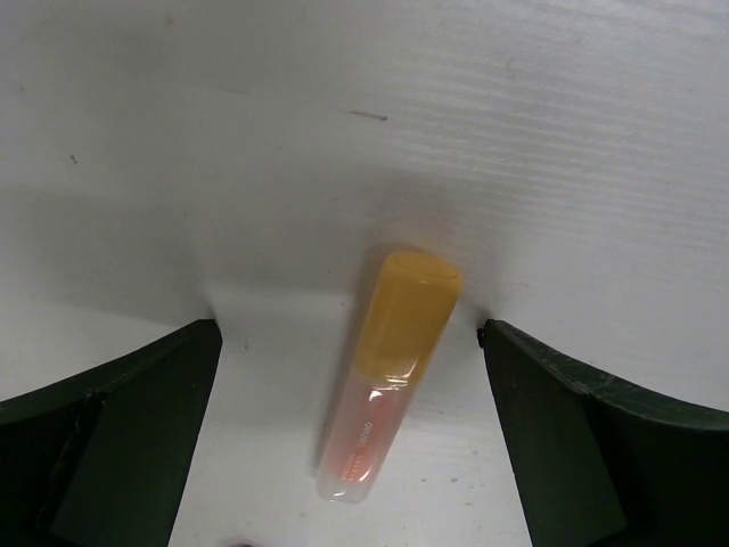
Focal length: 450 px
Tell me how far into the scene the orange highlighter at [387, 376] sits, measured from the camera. 13.9 centimetres
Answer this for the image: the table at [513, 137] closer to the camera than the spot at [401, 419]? Yes
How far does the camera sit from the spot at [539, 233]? 13.0 centimetres
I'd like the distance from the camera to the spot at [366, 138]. 11.5 centimetres
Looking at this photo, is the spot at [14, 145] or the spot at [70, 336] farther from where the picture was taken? The spot at [70, 336]
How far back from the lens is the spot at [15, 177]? 12.1 centimetres
